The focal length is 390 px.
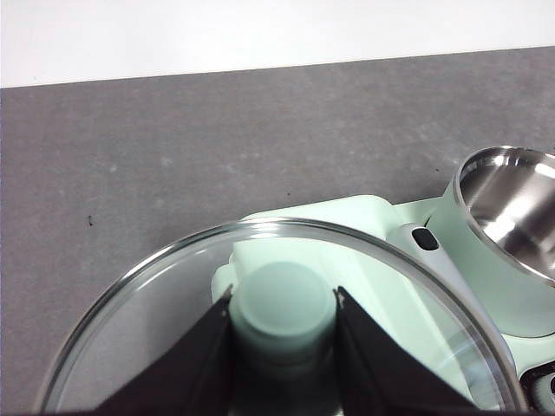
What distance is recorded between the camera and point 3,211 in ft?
1.421

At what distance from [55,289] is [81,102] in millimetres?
303

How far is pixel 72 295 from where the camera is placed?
1.246 ft

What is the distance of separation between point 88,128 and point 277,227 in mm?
460

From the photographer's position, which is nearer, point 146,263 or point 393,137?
point 146,263

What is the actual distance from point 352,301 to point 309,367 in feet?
0.069

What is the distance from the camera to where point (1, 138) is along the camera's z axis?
0.504 meters

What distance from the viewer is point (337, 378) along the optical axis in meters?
0.102

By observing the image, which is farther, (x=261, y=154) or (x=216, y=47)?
(x=216, y=47)

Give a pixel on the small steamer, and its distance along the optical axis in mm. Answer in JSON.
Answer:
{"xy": [512, 217], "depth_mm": 411}

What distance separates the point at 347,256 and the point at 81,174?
416 millimetres

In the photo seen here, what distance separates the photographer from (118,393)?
0.239 feet

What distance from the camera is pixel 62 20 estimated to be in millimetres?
532

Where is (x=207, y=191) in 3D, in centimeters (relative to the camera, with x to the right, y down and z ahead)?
(-9.4, -2.0, 48.6)

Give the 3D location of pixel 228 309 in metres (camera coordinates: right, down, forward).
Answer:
(-0.015, 0.027, 0.104)

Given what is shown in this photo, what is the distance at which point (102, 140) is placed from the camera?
1.712 feet

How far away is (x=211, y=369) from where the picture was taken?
84 millimetres

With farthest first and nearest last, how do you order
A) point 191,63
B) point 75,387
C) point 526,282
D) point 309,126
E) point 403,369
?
point 191,63 → point 309,126 → point 526,282 → point 75,387 → point 403,369

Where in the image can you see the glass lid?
[157, 329]
